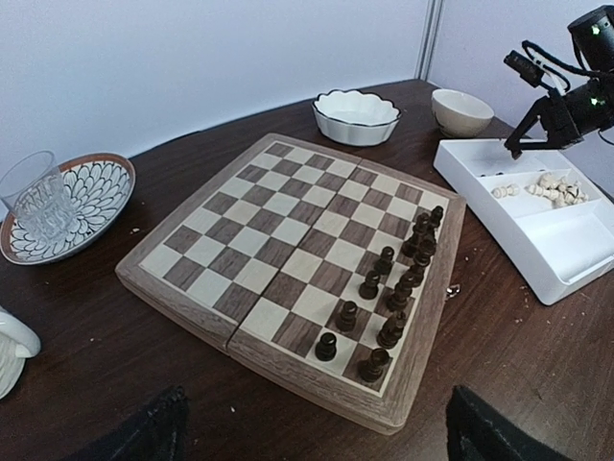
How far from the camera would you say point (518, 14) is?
19.8 inches
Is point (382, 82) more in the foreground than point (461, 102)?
nope
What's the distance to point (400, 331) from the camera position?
8.5 inches
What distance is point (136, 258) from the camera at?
11.0 inches
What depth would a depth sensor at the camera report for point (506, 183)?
16.4 inches
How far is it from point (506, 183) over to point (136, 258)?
19.1 inches
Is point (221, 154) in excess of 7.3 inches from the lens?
yep
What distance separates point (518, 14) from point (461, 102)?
11.9 inches
